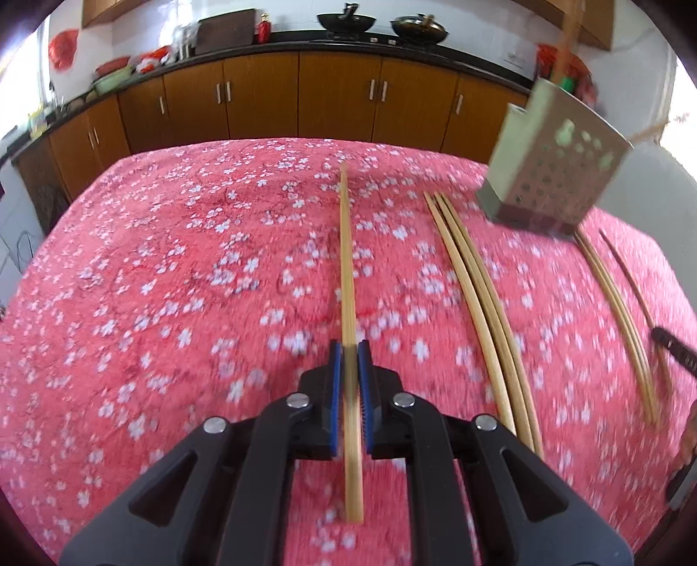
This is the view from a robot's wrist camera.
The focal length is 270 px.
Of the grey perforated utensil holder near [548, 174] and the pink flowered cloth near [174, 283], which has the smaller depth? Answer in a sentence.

The grey perforated utensil holder near [548, 174] and the pink flowered cloth near [174, 283] differ in depth, and the closer of them is the pink flowered cloth.

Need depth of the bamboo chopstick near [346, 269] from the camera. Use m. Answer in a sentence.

Measured from the camera, the bamboo chopstick near [346, 269] is 0.157 m away.

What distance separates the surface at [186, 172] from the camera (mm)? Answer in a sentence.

The depth of the surface at [186, 172] is 234 mm.

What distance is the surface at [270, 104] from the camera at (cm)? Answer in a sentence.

Looking through the camera, the surface at [270, 104] is about 107.9 cm away.

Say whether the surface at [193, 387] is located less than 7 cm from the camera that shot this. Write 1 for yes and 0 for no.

0

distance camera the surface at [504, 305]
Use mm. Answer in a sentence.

The range from the camera to the surface at [504, 305] is 160 mm.

